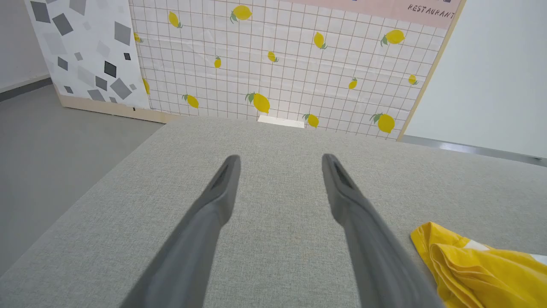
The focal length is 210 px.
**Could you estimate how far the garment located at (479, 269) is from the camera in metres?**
0.189 m

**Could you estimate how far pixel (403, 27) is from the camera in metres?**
0.753 m

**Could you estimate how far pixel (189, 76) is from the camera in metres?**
0.942 m

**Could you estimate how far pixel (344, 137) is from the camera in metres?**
0.465 m

